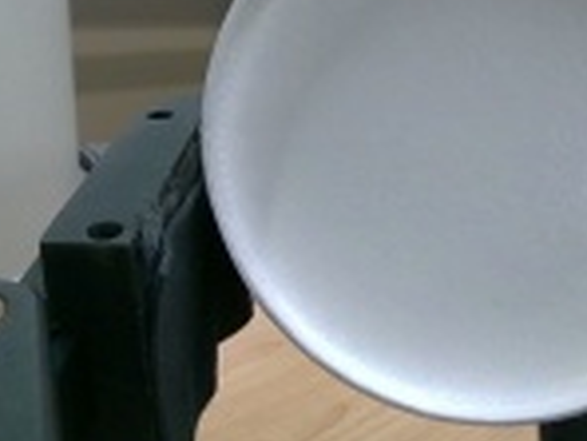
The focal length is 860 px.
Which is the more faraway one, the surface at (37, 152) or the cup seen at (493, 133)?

It would be the surface at (37, 152).

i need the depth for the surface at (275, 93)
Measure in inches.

About 4 inches.

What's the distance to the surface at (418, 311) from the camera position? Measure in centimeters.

It's about 9 centimeters away.

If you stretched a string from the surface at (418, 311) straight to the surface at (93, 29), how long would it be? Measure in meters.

My estimate is 1.71 meters.

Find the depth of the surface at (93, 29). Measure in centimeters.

170 centimeters from the camera.

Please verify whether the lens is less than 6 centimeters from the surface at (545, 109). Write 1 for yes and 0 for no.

0

